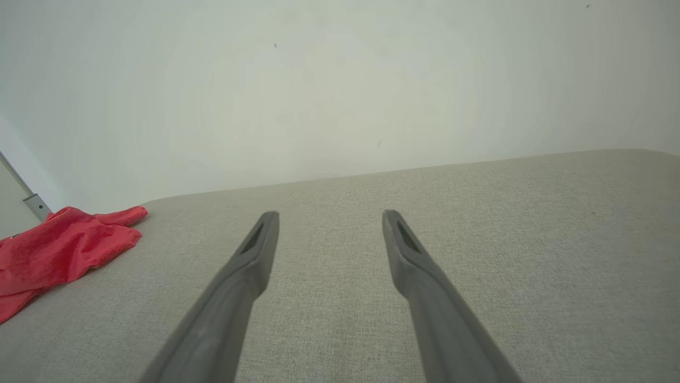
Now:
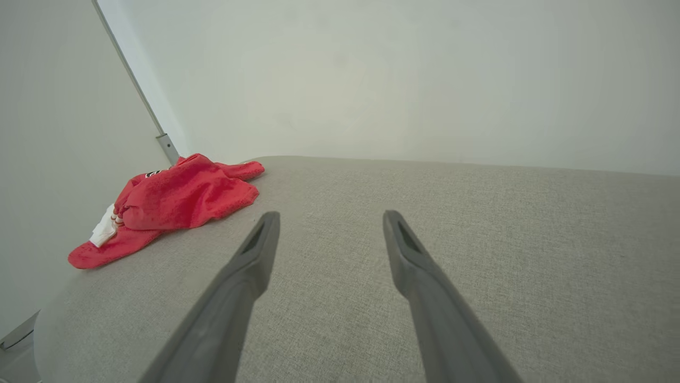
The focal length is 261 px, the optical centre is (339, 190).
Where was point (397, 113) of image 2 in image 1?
[275, 144]
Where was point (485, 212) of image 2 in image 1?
[327, 211]
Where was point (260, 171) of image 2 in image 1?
[143, 215]
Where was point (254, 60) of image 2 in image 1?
[130, 108]
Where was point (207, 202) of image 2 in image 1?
[83, 252]
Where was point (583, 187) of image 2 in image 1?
[395, 181]
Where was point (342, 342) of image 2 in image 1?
hidden
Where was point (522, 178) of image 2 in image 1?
[359, 182]
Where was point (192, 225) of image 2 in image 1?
[70, 279]
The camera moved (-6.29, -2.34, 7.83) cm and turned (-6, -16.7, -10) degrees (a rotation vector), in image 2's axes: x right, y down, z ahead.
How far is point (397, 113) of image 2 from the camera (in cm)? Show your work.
In image 1: (275, 144)
Lens distortion: small
Corrected for the turn = (275, 144) rotated by (6, 16.7, 10) degrees = (363, 113)
Shift in x = 363 - 397 = -34 px
Pixels from centre = 363 - 339 = 24 px
Depth = (focal length * move right - pixels from centre * move ahead) / shift = (261 * (-6.29) - 24 * 7.83) / (-34) = (-1641.69 - 187.92) / (-34) = -1829.61 / (-34) = 53.8 cm
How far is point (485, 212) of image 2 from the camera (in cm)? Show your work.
In image 1: (327, 211)
Lens distortion: small
Corrected for the turn = (327, 211) rotated by (6, 16.7, 10) degrees = (403, 188)
Shift in x = 403 - 485 = -82 px
Pixels from centre = 403 - 339 = 64 px
Depth = (focal length * move right - pixels from centre * move ahead) / shift = (261 * (-6.29) - 64 * 7.83) / (-82) = (-1641.69 - 501.12) / (-82) = -2142.81 / (-82) = 26.1 cm
